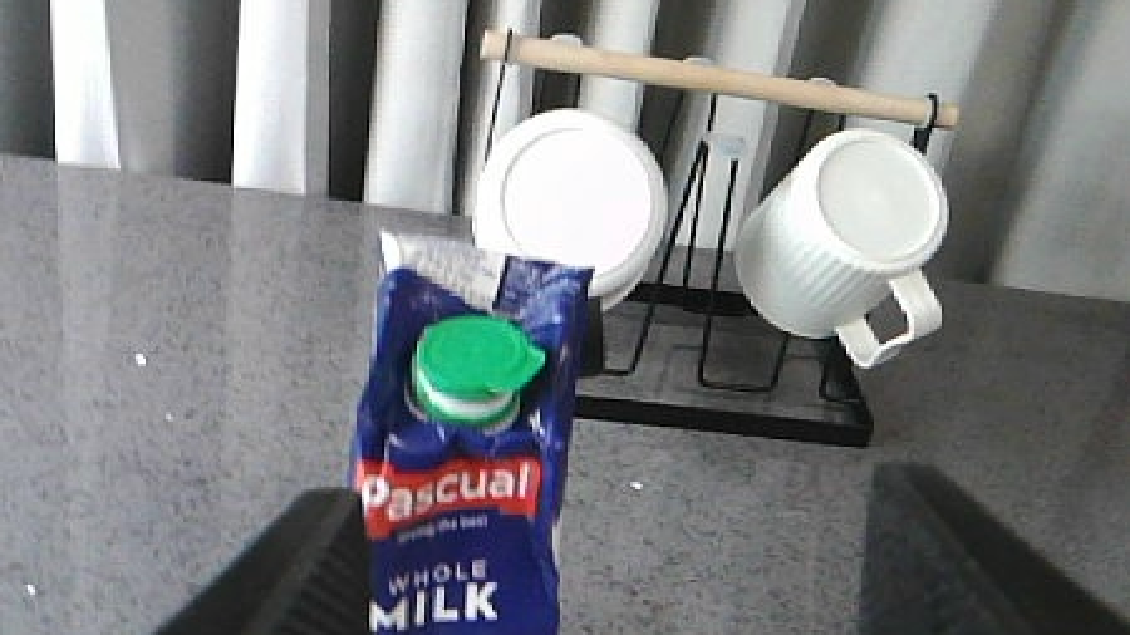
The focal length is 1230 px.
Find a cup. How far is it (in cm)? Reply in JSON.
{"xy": [839, 239], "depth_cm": 57.6}
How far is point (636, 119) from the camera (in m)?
0.725
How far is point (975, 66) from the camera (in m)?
0.811
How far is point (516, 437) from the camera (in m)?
0.328
